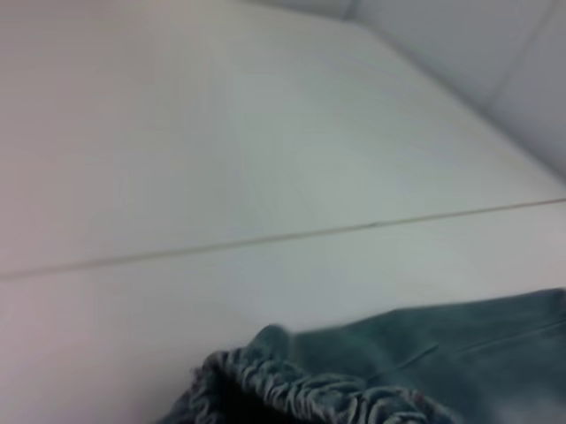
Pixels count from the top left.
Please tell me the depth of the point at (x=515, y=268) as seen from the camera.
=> About 599 mm.
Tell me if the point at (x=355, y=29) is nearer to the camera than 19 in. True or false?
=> False.
